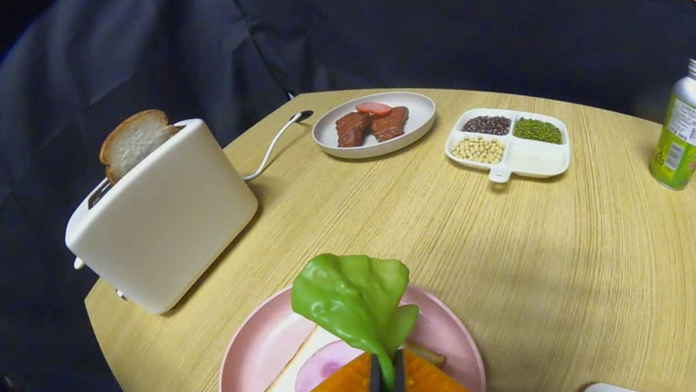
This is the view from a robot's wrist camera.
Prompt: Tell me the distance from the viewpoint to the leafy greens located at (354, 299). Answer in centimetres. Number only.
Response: 13.7

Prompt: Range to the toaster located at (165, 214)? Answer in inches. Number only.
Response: 11.0

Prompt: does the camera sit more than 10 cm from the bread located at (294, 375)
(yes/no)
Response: yes

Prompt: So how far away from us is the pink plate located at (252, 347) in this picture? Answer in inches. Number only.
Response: 8.3

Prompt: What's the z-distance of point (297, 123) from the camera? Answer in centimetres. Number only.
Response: 63.2

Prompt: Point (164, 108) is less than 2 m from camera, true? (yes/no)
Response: yes

